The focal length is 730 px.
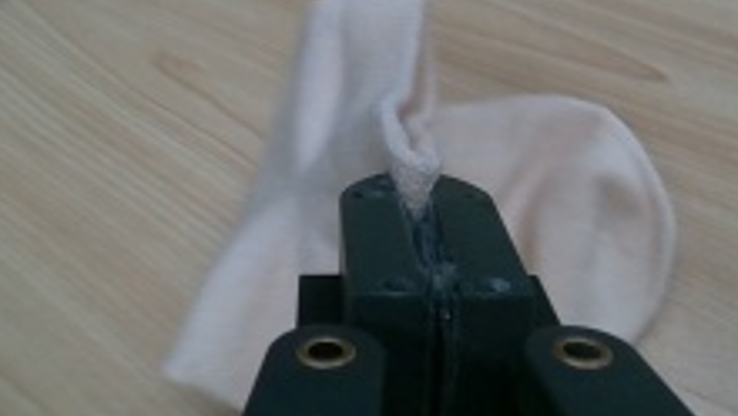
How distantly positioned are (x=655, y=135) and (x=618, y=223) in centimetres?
3.1

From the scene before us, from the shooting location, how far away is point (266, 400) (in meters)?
0.063

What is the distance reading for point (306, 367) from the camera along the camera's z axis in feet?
0.224

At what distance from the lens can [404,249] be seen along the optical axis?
0.086 metres

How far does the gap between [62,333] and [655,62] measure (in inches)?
6.73

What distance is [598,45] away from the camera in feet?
0.650

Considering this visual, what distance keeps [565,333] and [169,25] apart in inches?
8.01

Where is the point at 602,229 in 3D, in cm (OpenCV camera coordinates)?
(5.2, 0.5, 16.3)

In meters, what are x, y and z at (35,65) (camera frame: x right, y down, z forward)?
(-0.115, -0.049, 0.248)

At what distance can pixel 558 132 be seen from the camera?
0.572 feet

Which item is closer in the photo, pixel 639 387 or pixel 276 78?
pixel 639 387

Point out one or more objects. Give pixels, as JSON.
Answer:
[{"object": "pale pink sock", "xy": [347, 152]}]

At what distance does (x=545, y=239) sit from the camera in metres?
0.163

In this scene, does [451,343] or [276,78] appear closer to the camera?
[451,343]

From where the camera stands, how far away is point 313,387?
0.066 meters

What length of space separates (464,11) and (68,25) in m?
0.141

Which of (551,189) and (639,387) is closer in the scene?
(639,387)

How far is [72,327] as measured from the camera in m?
0.190
